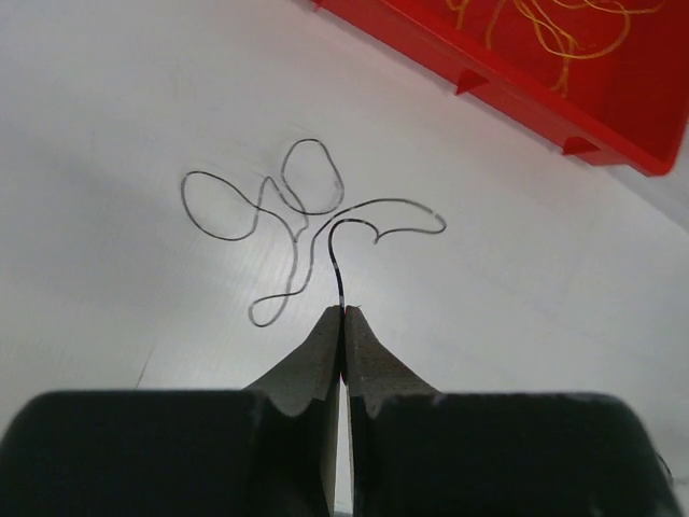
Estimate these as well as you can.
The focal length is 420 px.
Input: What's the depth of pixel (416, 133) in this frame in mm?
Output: Roughly 388 millimetres.
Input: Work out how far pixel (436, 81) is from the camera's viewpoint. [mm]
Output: Roughly 390 millimetres.
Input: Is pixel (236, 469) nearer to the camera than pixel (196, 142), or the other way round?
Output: Pixel (236, 469).
